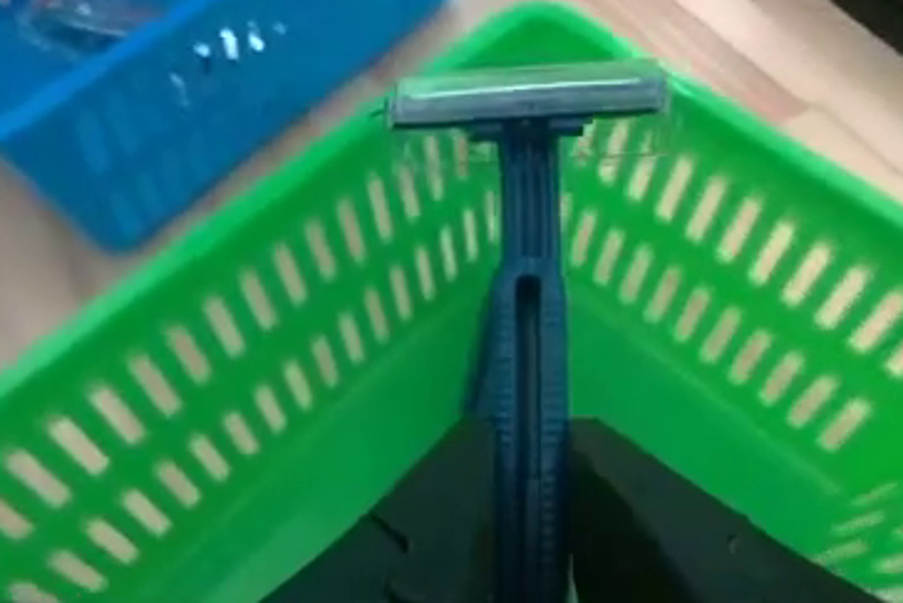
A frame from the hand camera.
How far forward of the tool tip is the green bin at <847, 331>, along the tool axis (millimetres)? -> 36
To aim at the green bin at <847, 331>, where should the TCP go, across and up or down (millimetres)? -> 56 to the right and 3 up
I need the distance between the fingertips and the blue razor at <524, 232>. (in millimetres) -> 30
